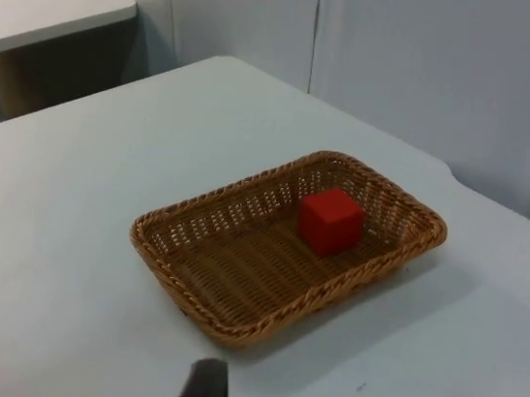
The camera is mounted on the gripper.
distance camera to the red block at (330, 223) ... 61cm
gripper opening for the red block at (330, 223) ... 7cm
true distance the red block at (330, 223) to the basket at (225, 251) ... 12cm
